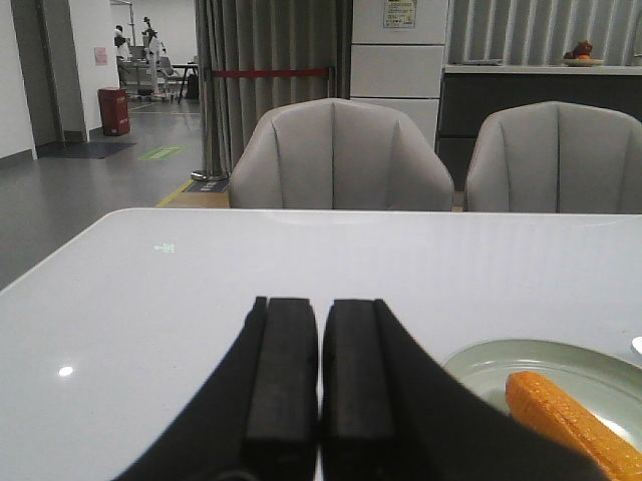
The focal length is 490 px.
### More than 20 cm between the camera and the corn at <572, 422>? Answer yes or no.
Yes

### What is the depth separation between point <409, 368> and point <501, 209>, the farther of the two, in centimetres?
Approx. 104 cm

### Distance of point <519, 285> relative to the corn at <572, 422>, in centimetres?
Approx. 30 cm

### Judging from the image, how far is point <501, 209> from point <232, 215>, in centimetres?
Approx. 63 cm

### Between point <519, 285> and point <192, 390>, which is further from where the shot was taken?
Point <519, 285>

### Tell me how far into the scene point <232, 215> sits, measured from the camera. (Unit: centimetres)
Approx. 84 cm

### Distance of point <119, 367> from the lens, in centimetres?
Approx. 44 cm

